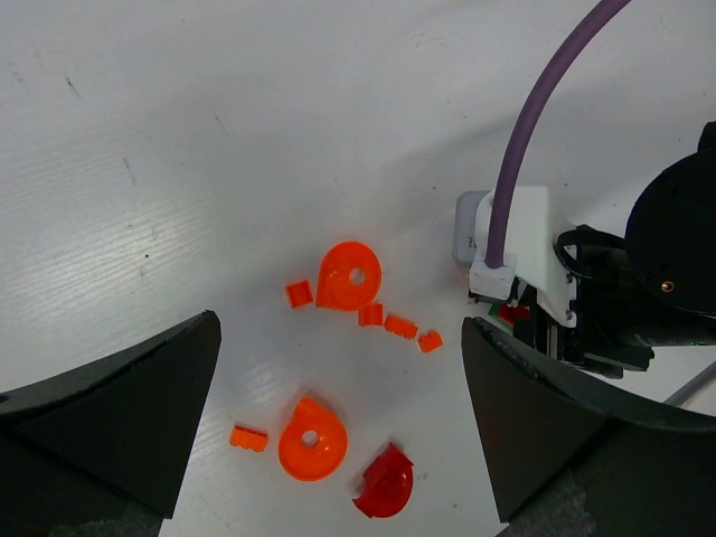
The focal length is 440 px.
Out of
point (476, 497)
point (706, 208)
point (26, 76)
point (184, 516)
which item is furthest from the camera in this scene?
point (476, 497)

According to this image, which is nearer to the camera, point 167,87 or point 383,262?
point 167,87

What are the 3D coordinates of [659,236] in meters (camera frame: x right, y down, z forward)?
(0.114, -0.013, 0.163)

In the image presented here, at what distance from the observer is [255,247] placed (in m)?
0.30

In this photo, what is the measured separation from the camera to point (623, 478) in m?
0.06

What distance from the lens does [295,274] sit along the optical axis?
30.6cm

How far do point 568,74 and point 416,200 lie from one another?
7.42 inches

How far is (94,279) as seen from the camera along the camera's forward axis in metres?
0.27

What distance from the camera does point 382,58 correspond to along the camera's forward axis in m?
0.33

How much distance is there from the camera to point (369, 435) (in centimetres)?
32.4

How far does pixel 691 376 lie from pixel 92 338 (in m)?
0.53

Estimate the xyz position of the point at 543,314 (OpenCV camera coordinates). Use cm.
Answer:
(10.7, 2.5, 25.0)

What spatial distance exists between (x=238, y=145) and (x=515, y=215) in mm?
185

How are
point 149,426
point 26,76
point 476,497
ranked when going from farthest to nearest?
point 476,497
point 26,76
point 149,426

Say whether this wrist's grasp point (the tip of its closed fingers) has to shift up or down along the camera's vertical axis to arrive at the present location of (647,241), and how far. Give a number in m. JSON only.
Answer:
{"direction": "up", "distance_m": 0.029}

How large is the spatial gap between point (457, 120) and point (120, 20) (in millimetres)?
242

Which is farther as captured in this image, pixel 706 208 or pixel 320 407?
pixel 320 407

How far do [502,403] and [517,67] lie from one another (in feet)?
1.11

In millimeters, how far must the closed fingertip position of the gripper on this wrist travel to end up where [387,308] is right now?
181

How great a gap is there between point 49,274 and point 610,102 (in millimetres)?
463

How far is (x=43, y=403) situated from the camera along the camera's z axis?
7.3 centimetres

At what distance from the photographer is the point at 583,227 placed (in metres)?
0.25

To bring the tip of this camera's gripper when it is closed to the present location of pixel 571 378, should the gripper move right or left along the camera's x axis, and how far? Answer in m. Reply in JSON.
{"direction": "right", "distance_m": 0.051}

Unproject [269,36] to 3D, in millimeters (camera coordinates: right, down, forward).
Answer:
(-60, -162, 300)

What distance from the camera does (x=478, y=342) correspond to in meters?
0.13

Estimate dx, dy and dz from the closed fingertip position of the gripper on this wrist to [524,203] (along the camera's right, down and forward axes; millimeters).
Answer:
(89, -51, 67)

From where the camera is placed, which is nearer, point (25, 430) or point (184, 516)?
point (25, 430)
